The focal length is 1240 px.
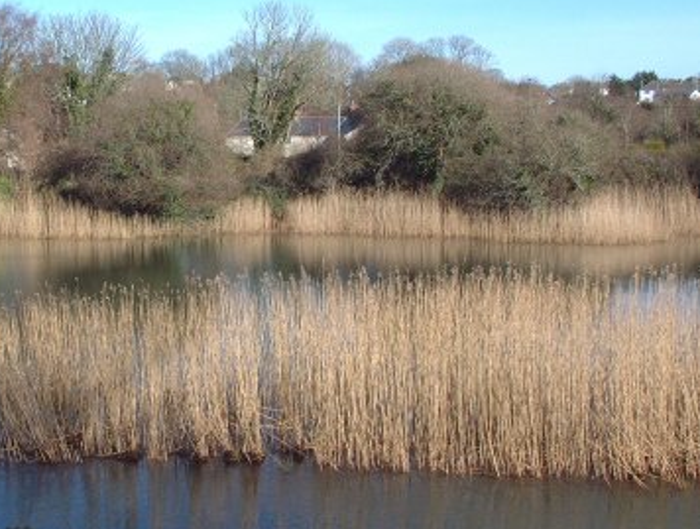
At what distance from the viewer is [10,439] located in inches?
393

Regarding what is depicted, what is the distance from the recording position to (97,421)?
9963 millimetres

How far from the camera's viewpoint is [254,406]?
9.85m

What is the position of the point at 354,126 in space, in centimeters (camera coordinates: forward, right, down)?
(3148, 12, -347)

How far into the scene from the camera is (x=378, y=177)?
28.7m

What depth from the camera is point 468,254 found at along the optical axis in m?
23.0

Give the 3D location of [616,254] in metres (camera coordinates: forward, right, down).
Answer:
(23.06, 4.84, -0.18)

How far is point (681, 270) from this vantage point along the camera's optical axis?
19584 millimetres

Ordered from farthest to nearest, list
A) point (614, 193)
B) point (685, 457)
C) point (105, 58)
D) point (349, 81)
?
point (349, 81), point (105, 58), point (614, 193), point (685, 457)

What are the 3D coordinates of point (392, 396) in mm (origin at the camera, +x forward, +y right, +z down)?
(9743, 328, 1028)

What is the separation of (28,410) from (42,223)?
1650 centimetres

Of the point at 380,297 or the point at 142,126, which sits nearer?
the point at 380,297

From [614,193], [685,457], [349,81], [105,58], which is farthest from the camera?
[349,81]

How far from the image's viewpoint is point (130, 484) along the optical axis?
9.36 metres

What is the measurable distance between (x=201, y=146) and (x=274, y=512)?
19.0 m

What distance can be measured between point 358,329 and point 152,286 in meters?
9.07

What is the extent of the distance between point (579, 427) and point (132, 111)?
19401mm

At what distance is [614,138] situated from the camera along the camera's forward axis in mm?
29157

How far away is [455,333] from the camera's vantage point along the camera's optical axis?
10.1 m

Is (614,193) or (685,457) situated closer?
(685,457)

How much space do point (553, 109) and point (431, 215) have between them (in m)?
5.33

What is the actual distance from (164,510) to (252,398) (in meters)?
1.41

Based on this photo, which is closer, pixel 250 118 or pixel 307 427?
pixel 307 427
